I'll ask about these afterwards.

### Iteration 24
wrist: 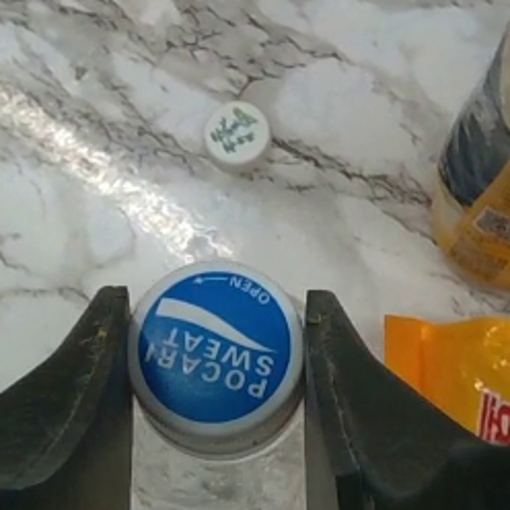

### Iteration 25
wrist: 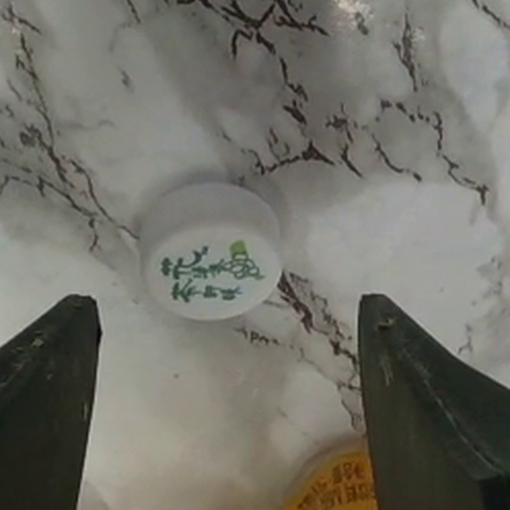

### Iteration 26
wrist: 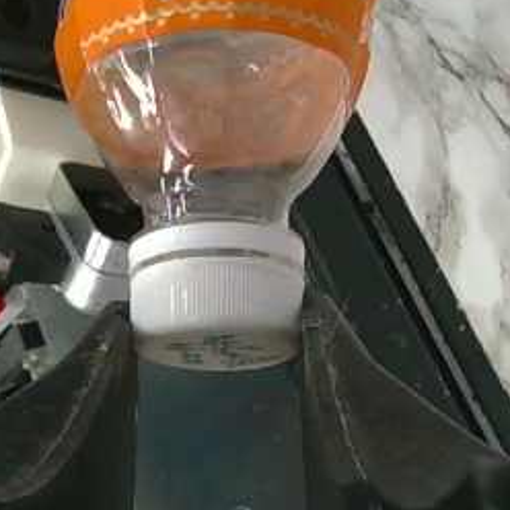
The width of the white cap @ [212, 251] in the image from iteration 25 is 0.03 metres.
